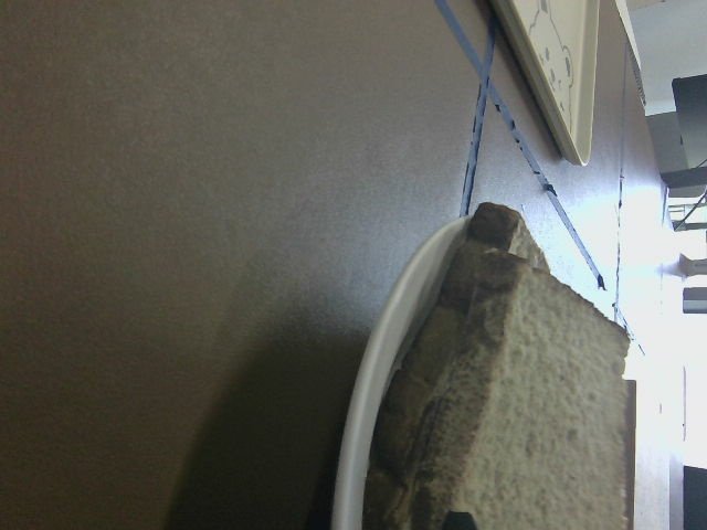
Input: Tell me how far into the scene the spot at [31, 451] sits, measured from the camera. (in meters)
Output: 0.100 meters
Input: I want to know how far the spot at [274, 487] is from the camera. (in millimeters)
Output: 151 millimeters
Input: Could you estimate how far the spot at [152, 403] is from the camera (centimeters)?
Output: 12.1 centimeters
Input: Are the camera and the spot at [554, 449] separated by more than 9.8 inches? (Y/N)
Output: N
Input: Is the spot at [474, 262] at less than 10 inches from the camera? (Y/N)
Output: Y
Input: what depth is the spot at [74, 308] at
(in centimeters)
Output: 10.7 centimeters
